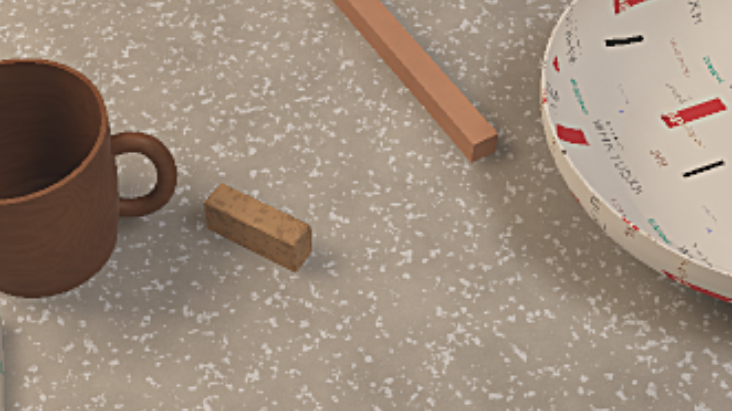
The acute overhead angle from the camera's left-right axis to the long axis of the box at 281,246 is 30°.
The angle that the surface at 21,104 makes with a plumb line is 3°.
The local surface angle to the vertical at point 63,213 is 1°.
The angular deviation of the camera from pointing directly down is 38°.
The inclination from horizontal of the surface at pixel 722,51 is 26°.
